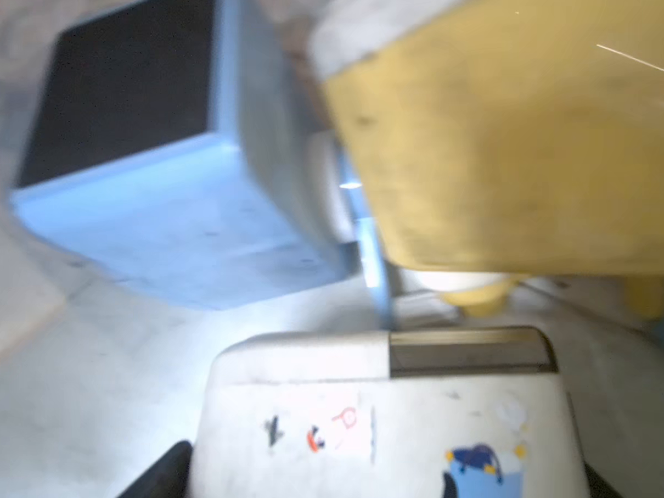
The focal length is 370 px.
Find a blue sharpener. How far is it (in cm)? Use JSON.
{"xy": [175, 210], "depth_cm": 7.9}
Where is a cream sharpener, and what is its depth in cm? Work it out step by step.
Location: (375, 479)
Opposite edges: (192, 460), (583, 460)
Apparent size = 583 - 192 = 391 px
Physical size ≈ 7.1 cm
Depth = focal length × physical size / apparent size = 370 × 7.1 / 391 = 6.7 cm
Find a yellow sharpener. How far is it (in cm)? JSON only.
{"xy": [563, 136], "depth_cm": 6.6}
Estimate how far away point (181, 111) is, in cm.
7.5
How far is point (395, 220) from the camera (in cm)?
8.7
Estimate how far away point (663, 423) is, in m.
0.10
